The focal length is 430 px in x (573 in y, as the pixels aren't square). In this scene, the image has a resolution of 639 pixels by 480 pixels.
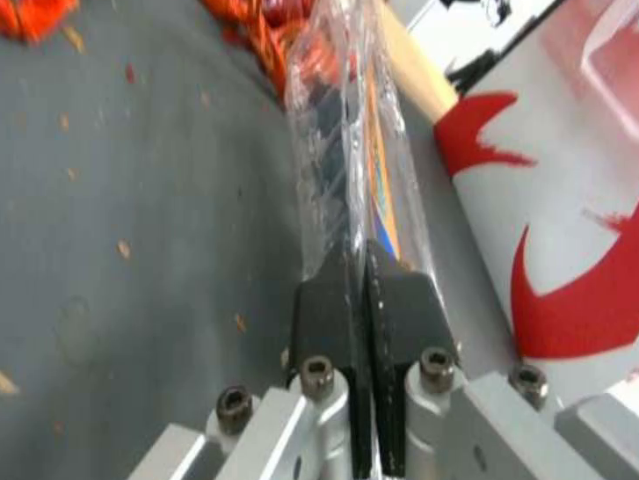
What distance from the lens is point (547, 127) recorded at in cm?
40.8

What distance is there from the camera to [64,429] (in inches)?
4.08

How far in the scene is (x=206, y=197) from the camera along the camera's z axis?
0.174 meters

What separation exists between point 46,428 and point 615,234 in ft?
1.318

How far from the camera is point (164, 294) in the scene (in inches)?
5.52

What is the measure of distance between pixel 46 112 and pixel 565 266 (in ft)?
1.284

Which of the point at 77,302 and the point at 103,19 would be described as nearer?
the point at 77,302

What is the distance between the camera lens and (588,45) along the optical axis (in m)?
0.394

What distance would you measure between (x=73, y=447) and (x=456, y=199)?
41.6 cm

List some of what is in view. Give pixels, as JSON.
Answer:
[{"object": "container", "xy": [348, 118]}]

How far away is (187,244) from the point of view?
0.156 m

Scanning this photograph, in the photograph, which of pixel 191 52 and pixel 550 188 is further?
pixel 550 188

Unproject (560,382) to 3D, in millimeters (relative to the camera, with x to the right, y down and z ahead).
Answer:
(204, 91, 363)

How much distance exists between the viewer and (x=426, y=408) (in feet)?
0.302

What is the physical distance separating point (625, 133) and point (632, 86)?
1.23 inches

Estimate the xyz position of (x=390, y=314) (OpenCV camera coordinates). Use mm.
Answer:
(19, 15, 114)

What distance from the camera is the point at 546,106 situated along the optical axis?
0.412m

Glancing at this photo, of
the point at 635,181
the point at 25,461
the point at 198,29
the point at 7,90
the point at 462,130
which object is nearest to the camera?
the point at 25,461
